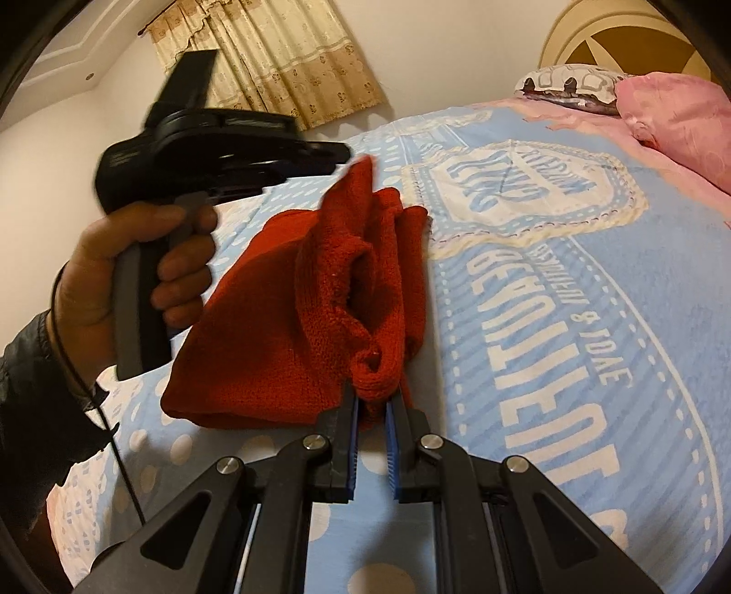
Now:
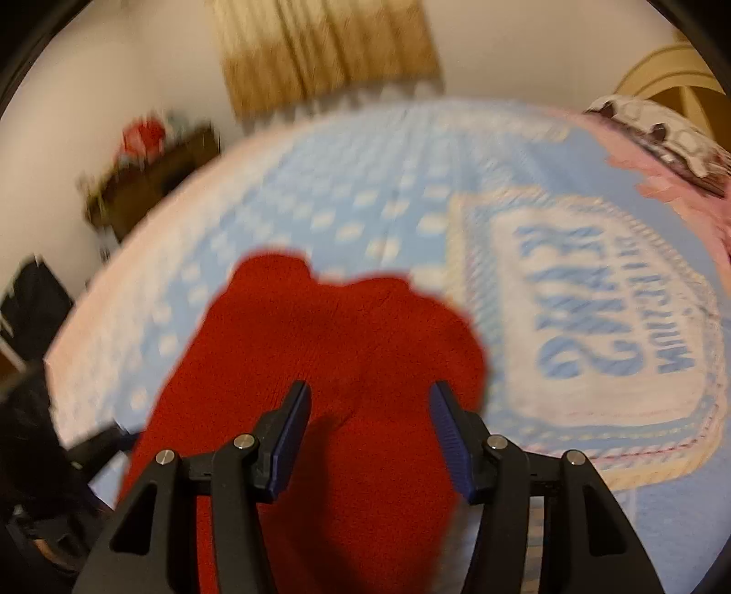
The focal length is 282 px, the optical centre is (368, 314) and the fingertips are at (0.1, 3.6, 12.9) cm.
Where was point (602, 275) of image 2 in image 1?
[511, 169]
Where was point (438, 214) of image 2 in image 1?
[394, 175]
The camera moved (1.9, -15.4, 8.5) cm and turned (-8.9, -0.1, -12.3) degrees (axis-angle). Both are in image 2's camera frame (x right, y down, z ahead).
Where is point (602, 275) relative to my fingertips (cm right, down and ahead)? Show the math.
Match in image 1: (511, 169)
Lens distortion: too large to triangulate
Estimated depth ≈ 18.2 cm
Right of the camera ≈ 20.6 cm
Down from the camera ≈ -3.4 cm
From the fingertips = (right, down, depth) - fingertips = (20.6, -3.4, 18.2) - (0.1, 3.6, 12.9) = (20.5, -7.0, 5.3) cm
Between the fingers? no
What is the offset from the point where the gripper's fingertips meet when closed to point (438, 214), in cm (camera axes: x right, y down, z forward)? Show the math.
Match in image 1: (394, 175)
Lens distortion: too large to triangulate
Estimated depth ≈ 27.5 cm
Right of the camera ≈ 7.3 cm
Down from the camera ≈ -10.3 cm
From the fingertips = (right, down, depth) - fingertips = (7.3, -10.3, 27.5) - (0.1, 3.6, 12.9) = (7.2, -13.9, 14.6) cm
Between the fingers? no
